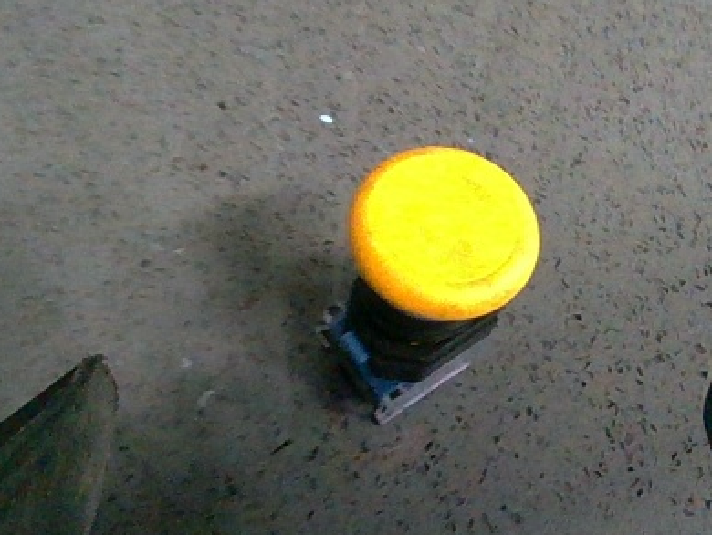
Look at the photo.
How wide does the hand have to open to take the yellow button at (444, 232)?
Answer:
3.5 centimeters
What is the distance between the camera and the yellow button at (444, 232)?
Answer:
13.3 centimeters
